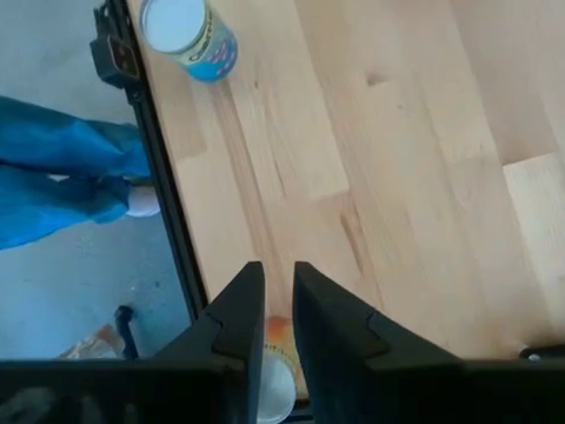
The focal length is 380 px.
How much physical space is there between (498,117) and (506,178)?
0.059 meters

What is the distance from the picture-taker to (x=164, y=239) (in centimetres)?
135.4

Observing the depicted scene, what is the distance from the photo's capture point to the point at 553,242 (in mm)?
380

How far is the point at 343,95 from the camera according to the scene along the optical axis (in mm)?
407

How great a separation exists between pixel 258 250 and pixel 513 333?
26.6cm

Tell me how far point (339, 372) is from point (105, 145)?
117.2 cm

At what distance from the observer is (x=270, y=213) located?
42.8 cm

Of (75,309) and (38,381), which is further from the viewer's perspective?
(75,309)

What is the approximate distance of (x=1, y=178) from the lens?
32.74 inches

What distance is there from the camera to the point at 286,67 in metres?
0.416

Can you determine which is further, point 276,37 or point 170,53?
point 276,37

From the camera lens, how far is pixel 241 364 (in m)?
0.052

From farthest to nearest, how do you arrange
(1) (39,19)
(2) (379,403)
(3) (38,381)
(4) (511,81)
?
(1) (39,19) → (4) (511,81) → (2) (379,403) → (3) (38,381)

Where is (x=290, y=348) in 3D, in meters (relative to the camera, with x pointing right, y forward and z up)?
(0.006, 0.369, -0.131)

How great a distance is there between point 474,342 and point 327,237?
0.177 metres

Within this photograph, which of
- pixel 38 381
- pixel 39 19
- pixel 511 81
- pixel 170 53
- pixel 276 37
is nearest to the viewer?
pixel 38 381

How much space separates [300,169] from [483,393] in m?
0.384

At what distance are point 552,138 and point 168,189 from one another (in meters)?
0.396

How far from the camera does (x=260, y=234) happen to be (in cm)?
43.1

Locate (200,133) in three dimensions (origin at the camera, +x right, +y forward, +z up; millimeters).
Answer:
(-97, 438, 92)

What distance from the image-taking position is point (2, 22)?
1461 millimetres

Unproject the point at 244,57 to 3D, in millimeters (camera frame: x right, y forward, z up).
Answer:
(-44, 425, 175)
